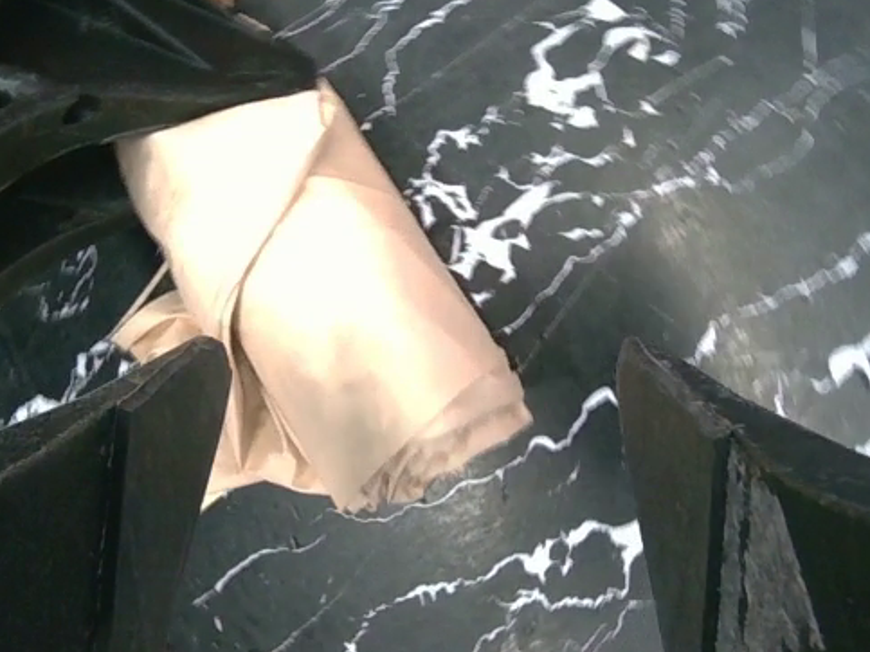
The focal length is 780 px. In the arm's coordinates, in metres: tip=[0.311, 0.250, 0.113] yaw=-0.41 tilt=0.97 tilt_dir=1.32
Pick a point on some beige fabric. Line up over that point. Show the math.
Beige fabric: at (375, 397)
Going straight down, the gripper lands at: (465, 347)
Offset right in the image ≈ -0.020 m
Offset up in the image ≈ -0.012 m
Image right, in the arm's axes = (cos(yaw), sin(yaw)) = (cos(-0.41), sin(-0.41)) = (0.917, -0.399)
Image up, in the arm's axes = (-sin(yaw), cos(yaw)) = (0.399, 0.917)
Move = offset right × image right + offset up × image up = -0.020 × (0.917, -0.399) + (-0.012) × (0.399, 0.917) = (-0.023, -0.003) m
New position = tip + move = (0.311, 0.250) + (-0.023, -0.003) = (0.288, 0.247) m
Length of the move = √((-0.023)² + (-0.003)²) = 0.023 m
Already lined up (within 0.02 m)? 0.023 ≥ 0.02, so no
